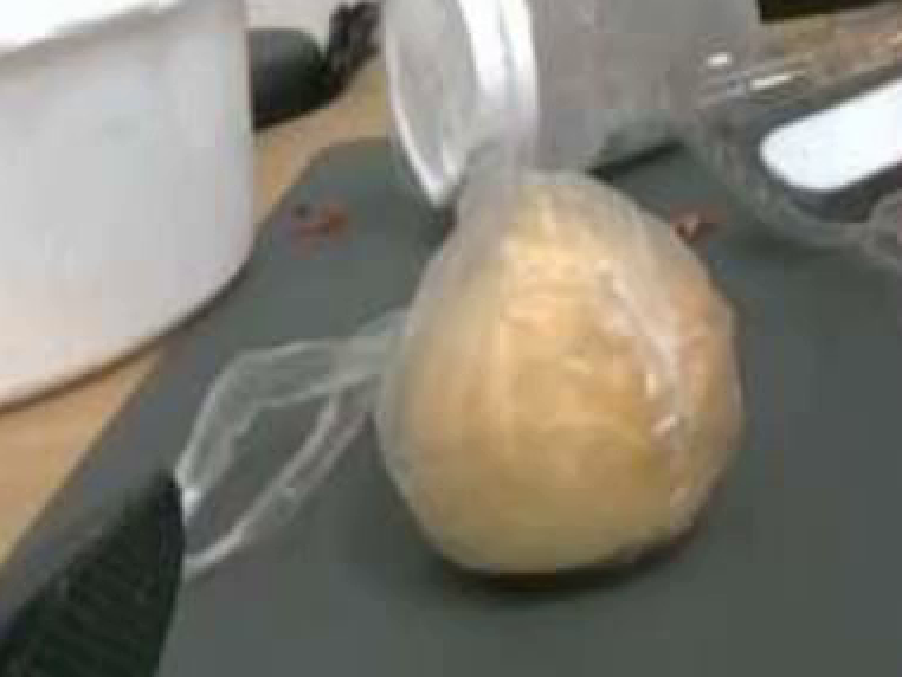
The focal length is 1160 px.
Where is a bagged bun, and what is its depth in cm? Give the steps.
Location: (559, 405)
Edges: (406, 324), (731, 454)
Apparent span = sqrt((731 - 406)^2 + (454 - 324)^2) = 350 px
Actual span: about 7.5 cm
Depth = focal length * actual span / apparent span = 1160 * 7.5 / 350 = 24.9 cm
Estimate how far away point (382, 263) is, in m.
0.442
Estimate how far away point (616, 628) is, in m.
0.240
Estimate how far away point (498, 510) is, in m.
0.243
